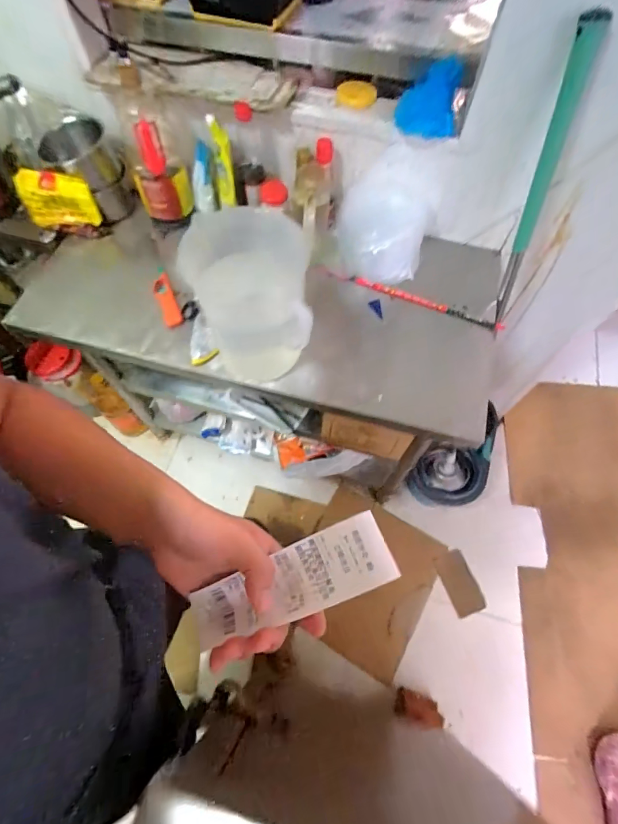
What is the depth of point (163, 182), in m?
0.830
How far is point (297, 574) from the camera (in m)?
0.324
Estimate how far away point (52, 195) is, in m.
0.862
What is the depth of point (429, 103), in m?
0.773
